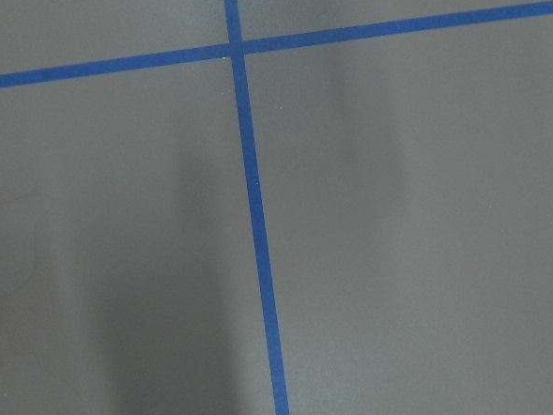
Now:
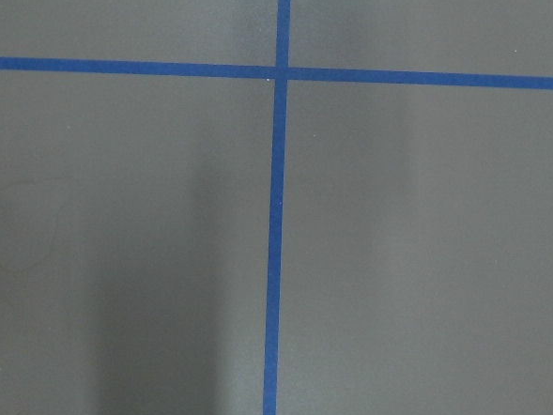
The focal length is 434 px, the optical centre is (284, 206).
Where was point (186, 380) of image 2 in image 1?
[191, 378]
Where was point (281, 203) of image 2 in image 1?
[258, 183]
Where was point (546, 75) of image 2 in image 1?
[515, 3]
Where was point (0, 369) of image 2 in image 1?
[5, 395]
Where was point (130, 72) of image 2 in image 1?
[81, 75]
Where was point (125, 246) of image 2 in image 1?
[107, 253]
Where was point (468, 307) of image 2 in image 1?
[469, 259]
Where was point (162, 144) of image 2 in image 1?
[127, 142]
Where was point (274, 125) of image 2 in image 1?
[238, 104]
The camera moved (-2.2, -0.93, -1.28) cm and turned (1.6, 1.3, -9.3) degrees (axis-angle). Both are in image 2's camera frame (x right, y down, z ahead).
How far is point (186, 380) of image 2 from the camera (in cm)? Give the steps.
Same point in image 1: (191, 378)
Lens distortion: small
Without the rotation = (191, 378) rotated by (-1.6, -1.3, 9.3) degrees = (152, 375)
Disparity in x = 152 − 186 = -34 px
Pixels from centre = 152 − 284 = -132 px
Depth = (focal length × move right − pixels from centre × move ahead) / disparity = (434 × (-2.2) − (-132) × (-1.28)) / (-34) = (-954.8 − 168.96) / (-34) = -1123.76 / (-34) = 33.1 cm
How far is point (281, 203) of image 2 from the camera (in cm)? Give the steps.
Same point in image 1: (258, 183)
Lens distortion: small
Without the rotation = (258, 183) rotated by (-1.6, -1.3, 9.3) degrees = (251, 190)
Disparity in x = 251 − 281 = -30 px
Pixels from centre = 251 − 284 = -33 px
Depth = (focal length × move right − pixels from centre × move ahead) / disparity = (434 × (-2.2) − (-33) × (-1.28)) / (-30) = (-954.8 − 42.24) / (-30) = -997.04 / (-30) = 33.2 cm
